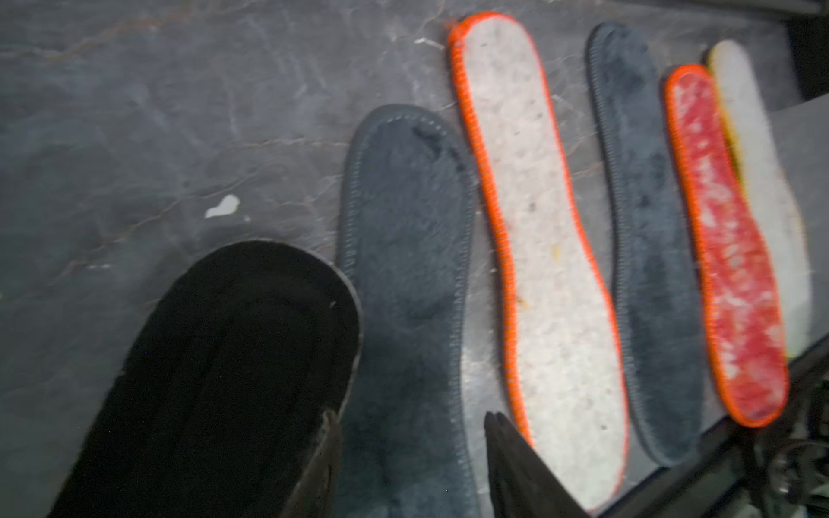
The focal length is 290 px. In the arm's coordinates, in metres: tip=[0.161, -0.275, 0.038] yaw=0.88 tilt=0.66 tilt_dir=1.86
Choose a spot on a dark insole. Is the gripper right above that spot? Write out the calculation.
Dark insole: pixel (657, 303)
Spot straight below the gripper: (386, 396)
Offset right in the image: about 0.176 m
Offset up in the image: about 0.031 m
Image right, in the arm's axes = (cos(yaw), sin(yaw)) = (cos(0.88), sin(0.88)) = (0.637, 0.771)
Image up, in the arm's axes = (-sin(yaw), cos(yaw)) = (-0.771, 0.637)
Move = offset right * image right + offset up * image up = 0.176 * (0.637, 0.771) + 0.031 * (-0.771, 0.637) = (0.088, 0.155) m
Target = tip + move = (0.161, -0.275) + (0.088, 0.155) = (0.249, -0.120) m
Distance to move = sqrt(0.088^2 + 0.155^2) = 0.178 m
Lined up (within 0.02 m)? 0.178 >= 0.02, so no
